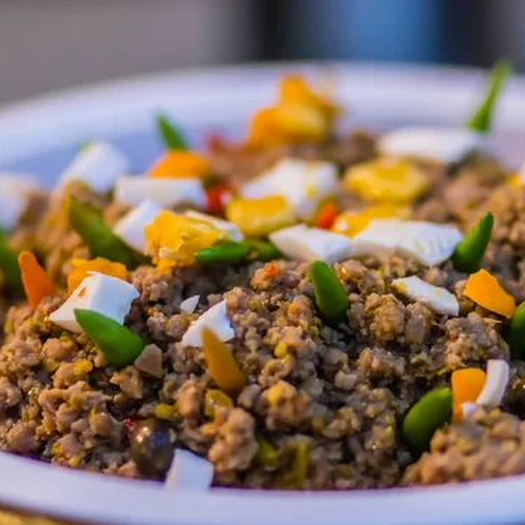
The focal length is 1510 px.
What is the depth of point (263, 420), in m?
0.300
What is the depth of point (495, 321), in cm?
31.8
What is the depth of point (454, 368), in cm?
30.9
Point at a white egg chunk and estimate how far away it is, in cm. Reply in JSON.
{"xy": [407, 240], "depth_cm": 33.3}
